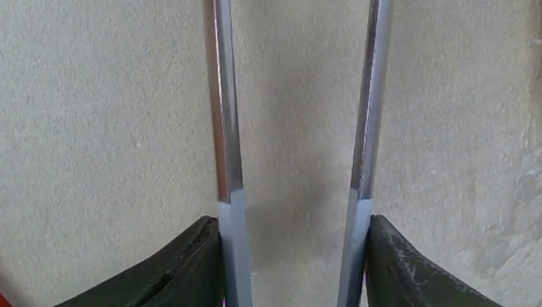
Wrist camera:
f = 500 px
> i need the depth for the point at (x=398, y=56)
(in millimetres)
Along the camera's viewing axis, the point at (x=398, y=56) is 168 millimetres out.
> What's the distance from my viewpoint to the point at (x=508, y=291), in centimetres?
The distance between the lens and the point at (x=508, y=291) is 19.1 centimetres.
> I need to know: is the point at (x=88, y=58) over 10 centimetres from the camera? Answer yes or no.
yes
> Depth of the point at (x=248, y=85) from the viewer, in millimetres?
Measured from the camera, the point at (x=248, y=85) is 166 millimetres away.
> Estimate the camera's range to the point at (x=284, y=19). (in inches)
From the viewpoint of this photo, the point at (x=284, y=19) is 6.4 inches away.
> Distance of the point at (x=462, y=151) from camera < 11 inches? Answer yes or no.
yes
